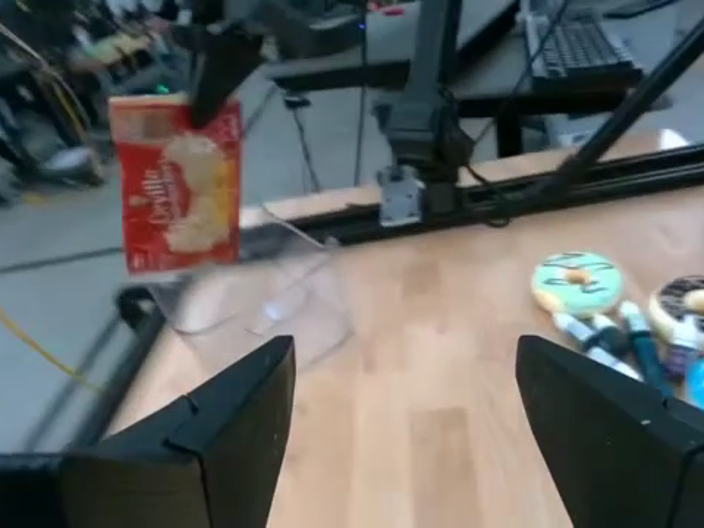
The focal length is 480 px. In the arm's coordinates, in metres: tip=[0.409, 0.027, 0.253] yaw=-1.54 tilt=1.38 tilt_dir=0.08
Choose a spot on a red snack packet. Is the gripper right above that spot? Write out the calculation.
Red snack packet: pixel (181, 185)
Where the gripper would land: below the picture
Offset right in the picture: about -0.178 m
Offset up in the picture: about 0.301 m
Picture right, in the arm's axes = (cos(yaw), sin(yaw)) = (cos(-1.54), sin(-1.54)) = (0.031, -1.000)
Picture up, in the arm's axes = (-sin(yaw), cos(yaw)) = (1.000, 0.031)
Move = offset right * picture right + offset up * picture up = -0.178 * (0.031, -1.000) + 0.301 * (1.000, 0.031) = (0.295, 0.187) m
Target = tip + move = (0.409, 0.027) + (0.295, 0.187) = (0.704, 0.214) m
Length of the move = sqrt(0.295^2 + 0.187^2) = 0.349 m
Lined up (within 0.02 m)? 0.349 >= 0.02, so no
